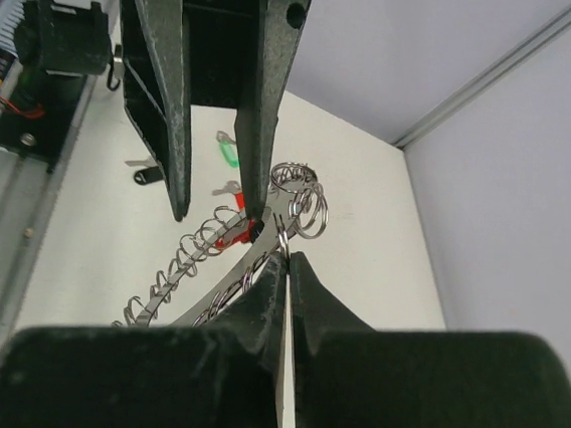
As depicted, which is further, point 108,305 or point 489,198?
point 489,198

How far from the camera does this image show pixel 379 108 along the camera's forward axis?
3.135 ft

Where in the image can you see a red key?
(240,200)

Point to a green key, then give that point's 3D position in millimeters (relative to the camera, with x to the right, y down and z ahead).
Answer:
(229, 154), at (-90, -98, 640)

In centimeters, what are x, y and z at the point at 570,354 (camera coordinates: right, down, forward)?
(45.3, 22.3, 60.6)

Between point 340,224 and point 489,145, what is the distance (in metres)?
0.393

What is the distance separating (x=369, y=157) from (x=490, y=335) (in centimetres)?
89.2

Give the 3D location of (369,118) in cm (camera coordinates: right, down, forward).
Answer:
(21.2, -24.2, 98.0)

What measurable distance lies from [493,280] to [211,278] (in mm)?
548

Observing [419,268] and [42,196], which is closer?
[42,196]

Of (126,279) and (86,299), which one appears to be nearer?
(86,299)

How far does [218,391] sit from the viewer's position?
31mm

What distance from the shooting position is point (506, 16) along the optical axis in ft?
2.482

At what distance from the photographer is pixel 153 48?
0.137 metres

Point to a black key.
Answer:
[149,177]

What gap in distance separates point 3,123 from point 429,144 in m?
0.867

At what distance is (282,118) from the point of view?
30.53 inches

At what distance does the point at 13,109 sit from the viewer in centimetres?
46.9

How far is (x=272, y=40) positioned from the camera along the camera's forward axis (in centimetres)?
15.0

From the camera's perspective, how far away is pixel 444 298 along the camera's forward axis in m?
0.816
